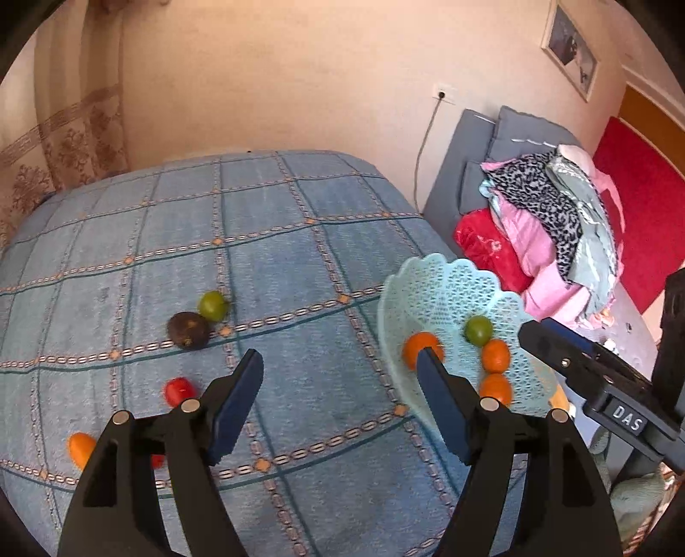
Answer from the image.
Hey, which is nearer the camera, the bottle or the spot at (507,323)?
No bottle in view.
Find a red tomato and give the pixel.
(180,391)
At which pixel can you see a dark round fruit, and how far away, in cm?
(189,331), 20.1 centimetres
